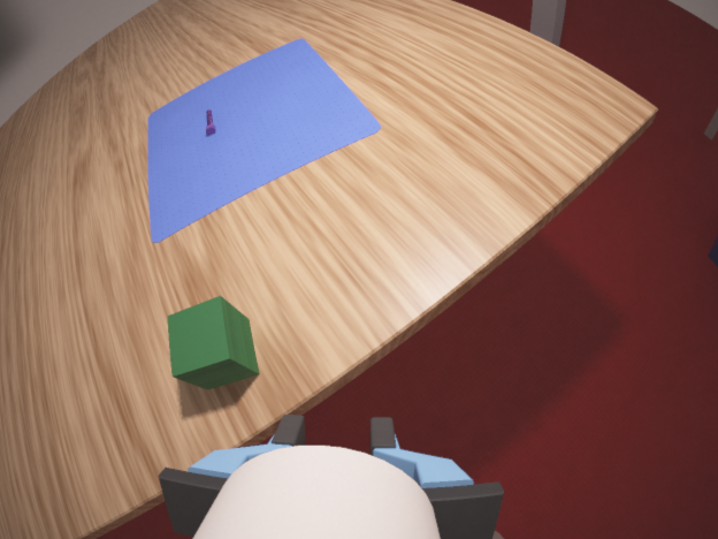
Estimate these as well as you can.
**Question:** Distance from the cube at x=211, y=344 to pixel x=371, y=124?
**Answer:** About 27.6 centimeters.

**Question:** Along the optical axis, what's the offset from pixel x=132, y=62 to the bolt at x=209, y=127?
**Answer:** About -23.9 centimeters.

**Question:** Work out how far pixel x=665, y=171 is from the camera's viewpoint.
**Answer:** About 133.0 centimeters.

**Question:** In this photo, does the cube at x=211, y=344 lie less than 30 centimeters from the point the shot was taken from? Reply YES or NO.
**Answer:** YES.

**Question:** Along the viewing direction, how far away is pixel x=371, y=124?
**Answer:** About 38.2 centimeters.

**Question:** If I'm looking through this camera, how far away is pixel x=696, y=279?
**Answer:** About 108.3 centimeters.

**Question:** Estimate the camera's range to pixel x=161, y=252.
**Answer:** About 35.6 centimeters.

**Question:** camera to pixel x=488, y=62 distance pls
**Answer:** About 40.8 centimeters.

